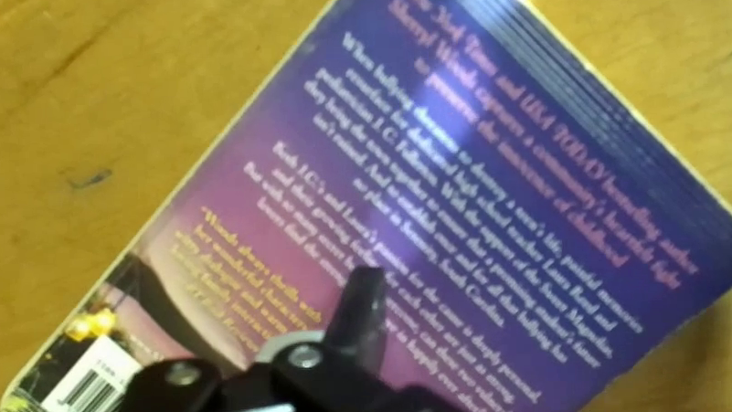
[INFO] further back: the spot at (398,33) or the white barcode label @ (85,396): the white barcode label @ (85,396)
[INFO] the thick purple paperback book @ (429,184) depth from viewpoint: 15 centimeters
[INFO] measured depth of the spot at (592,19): 16 centimeters
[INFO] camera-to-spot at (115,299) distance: 17 centimeters
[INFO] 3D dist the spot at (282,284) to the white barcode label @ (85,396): 6 centimeters
